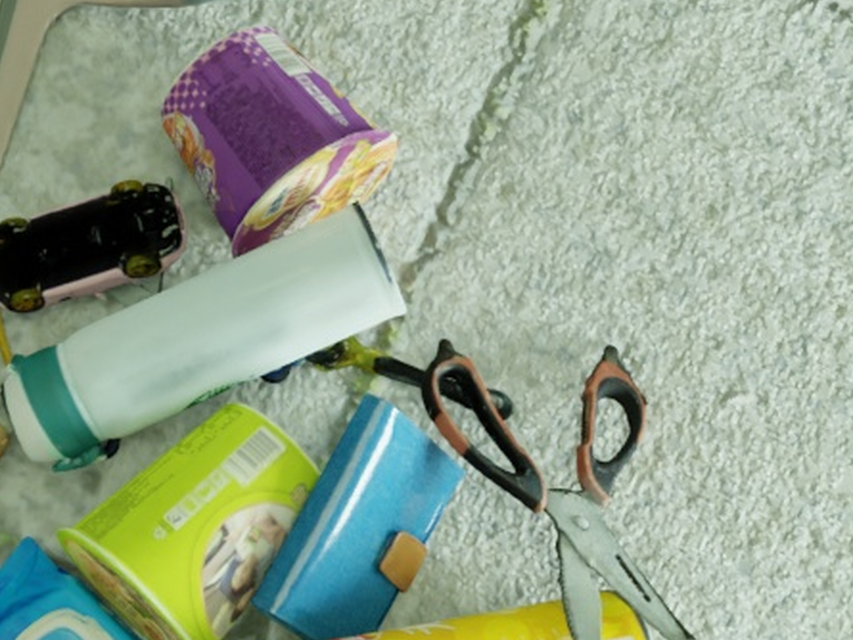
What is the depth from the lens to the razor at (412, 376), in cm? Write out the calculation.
Opposite edges: (306, 355), (514, 409)
Real size across the view ≈ 12.4 cm
Apparent size = √((514 − 306)² + (409 − 355)²) = 215 px
Focal length ≈ 1760 px
Depth = focal length × real size / apparent size = 1760 × 12.4 / 215 = 101.5 cm
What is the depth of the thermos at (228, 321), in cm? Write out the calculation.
Opposite edges: (13, 432), (385, 260)
Real size across the view ≈ 22.6 cm
Apparent size = √((385 − 13)² + (432 − 260)²) = 410 px
Depth = focal length × real size / apparent size = 1760 × 22.6 / 410 = 97.0 cm
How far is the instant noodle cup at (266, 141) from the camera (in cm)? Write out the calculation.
Opposite edges: (227, 37), (326, 217)
Real size across the view ≈ 11.5 cm
Apparent size = √((326 − 227)² + (217 − 37)²) = 205 px
Depth = focal length × real size / apparent size = 1760 × 11.5 / 205 = 98.7 cm
